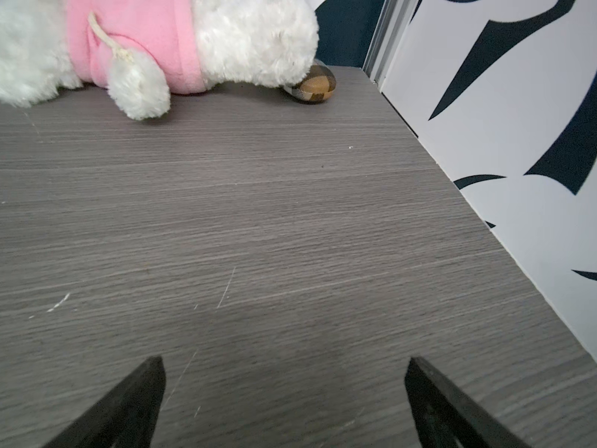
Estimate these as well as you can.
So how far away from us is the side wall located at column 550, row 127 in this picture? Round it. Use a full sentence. The camera's distance to the side wall located at column 550, row 127 comes out to 26 cm.
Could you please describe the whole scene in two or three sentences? A grey surface with a wood-grain pattern and a few pale scratches fills most of the view. At the top left lies a fluffy white plush item with a pink section and a dangling pom-pom, next to a small rounded brown object. A white panel with bold dark shapes runs along the right side, and two dark gripper fingers show at the bottom.
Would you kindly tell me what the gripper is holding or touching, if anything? Nothing that can be seen.
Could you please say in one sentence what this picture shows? The picture shows a gripper's view over a scratched grey wood-grain surface, with a fluffy white and pink plush item at the far edge and a white panel with dark patterns on the right.
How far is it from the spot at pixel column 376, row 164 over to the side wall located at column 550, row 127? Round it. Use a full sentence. The direct distance between the spot at pixel column 376, row 164 and the side wall located at column 550, row 127 works out to 17 cm.
